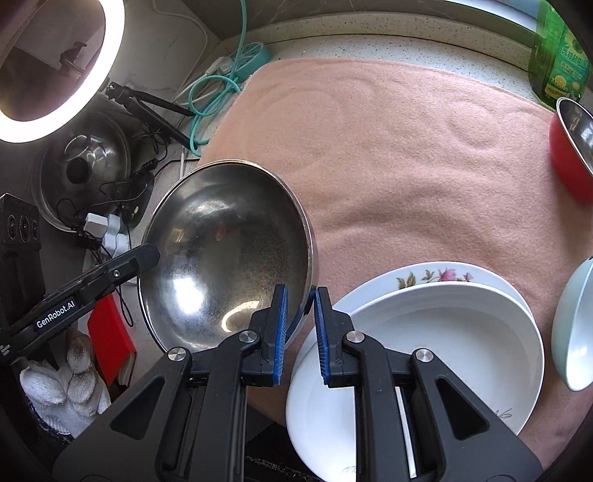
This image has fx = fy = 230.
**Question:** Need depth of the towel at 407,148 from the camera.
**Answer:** about 0.179 metres

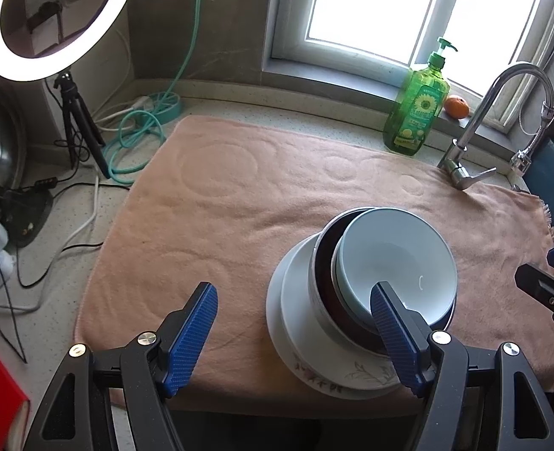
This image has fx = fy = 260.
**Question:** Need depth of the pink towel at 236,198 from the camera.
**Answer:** about 0.364 metres

